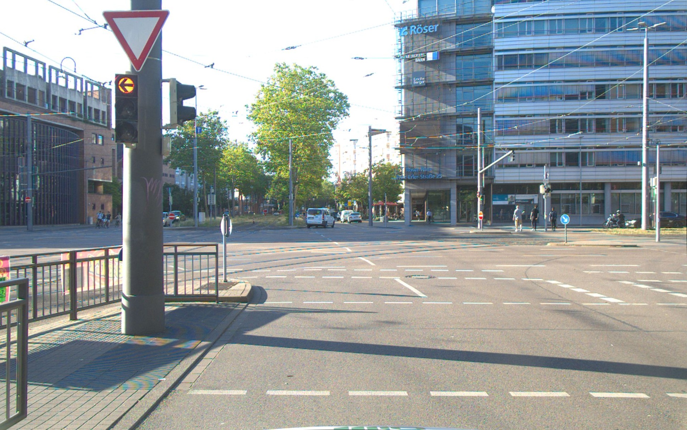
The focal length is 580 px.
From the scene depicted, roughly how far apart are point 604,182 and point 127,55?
60131 millimetres

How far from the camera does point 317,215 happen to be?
179ft

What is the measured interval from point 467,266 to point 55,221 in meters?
67.3

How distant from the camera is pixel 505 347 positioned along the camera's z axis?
22.3 ft

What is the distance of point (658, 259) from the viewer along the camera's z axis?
18.8m

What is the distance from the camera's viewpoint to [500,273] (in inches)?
592

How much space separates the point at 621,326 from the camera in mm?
8050

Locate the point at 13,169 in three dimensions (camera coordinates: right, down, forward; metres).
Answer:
(-37.77, -4.50, 65.07)

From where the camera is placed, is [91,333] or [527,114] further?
[527,114]

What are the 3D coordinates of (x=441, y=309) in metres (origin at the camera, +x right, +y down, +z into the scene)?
(1.49, 1.50, 9.32)

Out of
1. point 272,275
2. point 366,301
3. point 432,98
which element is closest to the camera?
point 366,301

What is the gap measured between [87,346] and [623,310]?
802 centimetres

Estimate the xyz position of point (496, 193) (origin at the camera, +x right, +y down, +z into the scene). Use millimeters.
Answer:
(16054, -1863, 62758)

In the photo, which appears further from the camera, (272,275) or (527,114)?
(527,114)

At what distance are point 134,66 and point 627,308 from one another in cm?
840

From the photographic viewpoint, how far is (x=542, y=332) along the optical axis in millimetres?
7641

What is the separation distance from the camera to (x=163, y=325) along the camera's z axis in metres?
7.46

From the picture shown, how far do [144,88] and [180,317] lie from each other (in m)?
3.17

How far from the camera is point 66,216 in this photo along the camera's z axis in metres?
73.7

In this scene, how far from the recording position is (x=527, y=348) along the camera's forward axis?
674 centimetres

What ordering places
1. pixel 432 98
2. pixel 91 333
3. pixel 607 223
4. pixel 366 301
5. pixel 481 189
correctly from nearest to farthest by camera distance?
pixel 91 333 < pixel 366 301 < pixel 607 223 < pixel 481 189 < pixel 432 98

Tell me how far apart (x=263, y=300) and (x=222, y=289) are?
97 centimetres
